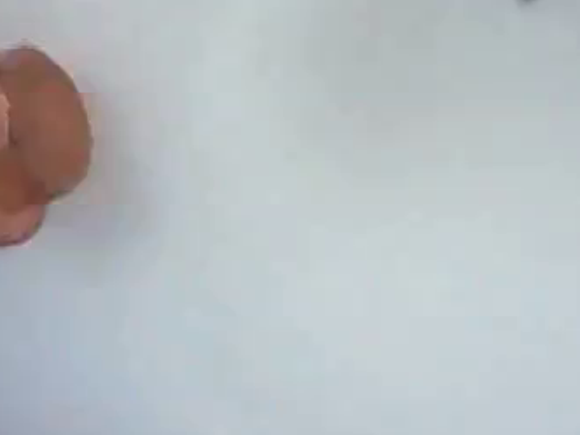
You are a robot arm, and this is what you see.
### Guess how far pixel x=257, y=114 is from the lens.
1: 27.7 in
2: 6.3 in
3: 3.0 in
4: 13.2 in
2

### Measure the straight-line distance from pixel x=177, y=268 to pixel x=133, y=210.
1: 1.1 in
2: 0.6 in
2

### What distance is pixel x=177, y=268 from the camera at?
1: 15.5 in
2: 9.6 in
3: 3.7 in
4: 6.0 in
4

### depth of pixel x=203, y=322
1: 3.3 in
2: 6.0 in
2

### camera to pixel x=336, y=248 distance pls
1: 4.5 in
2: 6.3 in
2

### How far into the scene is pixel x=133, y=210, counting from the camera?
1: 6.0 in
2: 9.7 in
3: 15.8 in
1

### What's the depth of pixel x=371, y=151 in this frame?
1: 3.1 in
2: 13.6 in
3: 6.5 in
3

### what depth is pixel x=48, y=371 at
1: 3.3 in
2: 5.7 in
2

